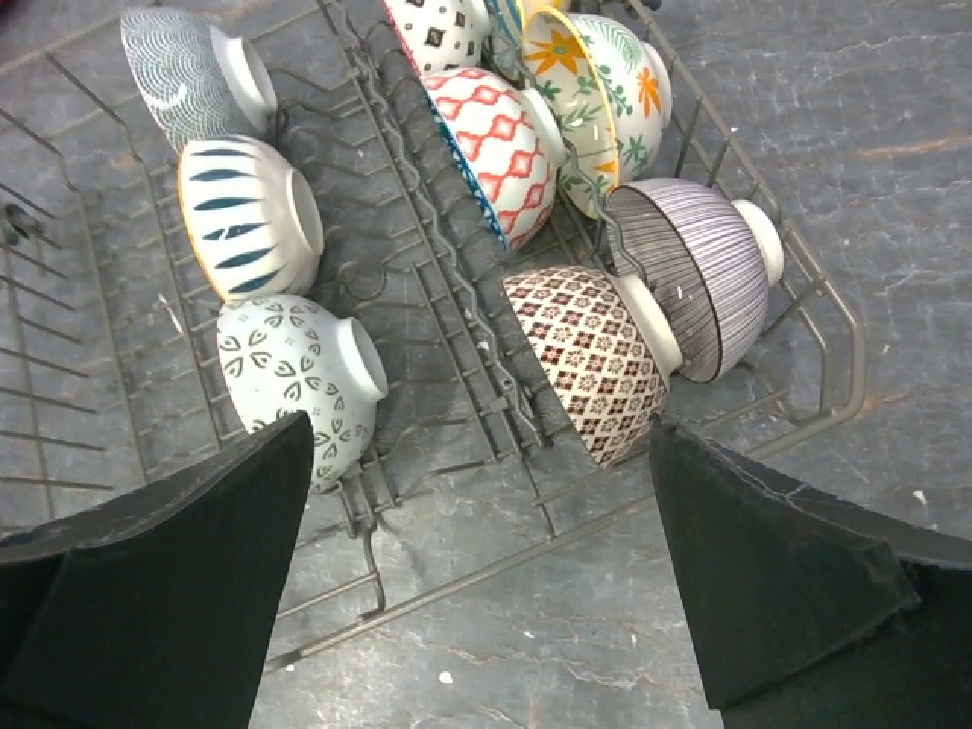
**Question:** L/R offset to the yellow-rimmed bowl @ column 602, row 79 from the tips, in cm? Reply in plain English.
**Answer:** The TCP must translate sideways to align with the yellow-rimmed bowl @ column 602, row 79, by 6.0 centimetres to the right.

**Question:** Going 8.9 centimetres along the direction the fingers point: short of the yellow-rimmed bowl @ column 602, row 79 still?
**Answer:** Yes

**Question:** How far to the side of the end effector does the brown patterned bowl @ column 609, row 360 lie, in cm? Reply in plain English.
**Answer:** The sideways correction needed to align the end effector with the brown patterned bowl @ column 609, row 360 is 5.7 centimetres to the right.

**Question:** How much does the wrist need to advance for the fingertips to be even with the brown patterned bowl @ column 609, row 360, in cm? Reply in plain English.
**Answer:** The gripper's remaining advance to be level with the brown patterned bowl @ column 609, row 360 is 8.7 centimetres.

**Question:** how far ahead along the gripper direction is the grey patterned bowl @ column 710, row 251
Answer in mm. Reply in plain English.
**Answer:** Only counting the approach direction, the grey patterned bowl @ column 710, row 251 is forward of the fingertip plane by 121 millimetres.

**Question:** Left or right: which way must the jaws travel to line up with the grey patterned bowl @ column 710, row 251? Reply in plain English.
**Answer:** In this image, the grey patterned bowl @ column 710, row 251 sits on the gripper's right.

